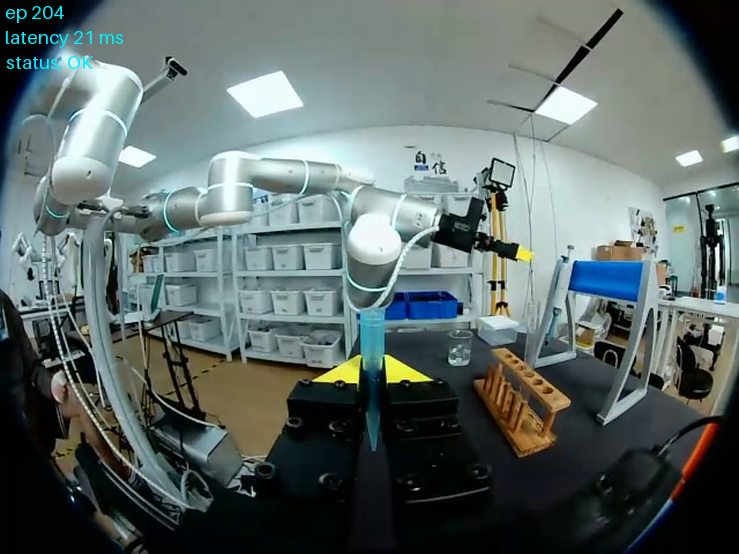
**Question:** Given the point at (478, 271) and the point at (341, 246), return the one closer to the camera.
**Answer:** The point at (478, 271).

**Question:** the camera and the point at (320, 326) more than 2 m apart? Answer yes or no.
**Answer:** Yes.

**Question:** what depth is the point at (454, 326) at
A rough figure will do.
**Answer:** Approximately 2.4 m.

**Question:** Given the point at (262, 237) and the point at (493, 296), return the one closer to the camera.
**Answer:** The point at (493, 296).

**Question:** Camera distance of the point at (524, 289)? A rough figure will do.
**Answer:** Approximately 2.4 m.

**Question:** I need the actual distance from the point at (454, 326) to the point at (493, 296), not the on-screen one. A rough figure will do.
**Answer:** Approximately 0.7 m.

